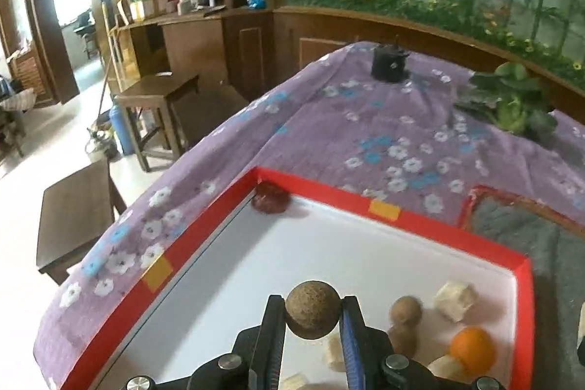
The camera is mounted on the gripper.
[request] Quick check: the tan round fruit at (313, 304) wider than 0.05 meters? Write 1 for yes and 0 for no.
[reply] 0
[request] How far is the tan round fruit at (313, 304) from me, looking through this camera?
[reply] about 109 millimeters
